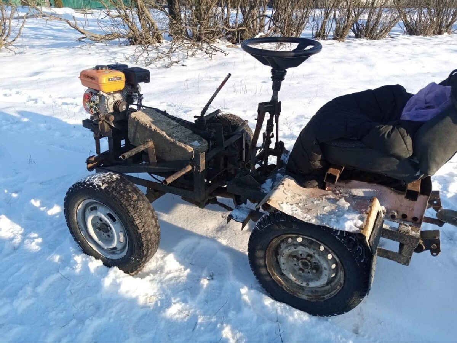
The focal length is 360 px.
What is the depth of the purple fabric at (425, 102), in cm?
208.4
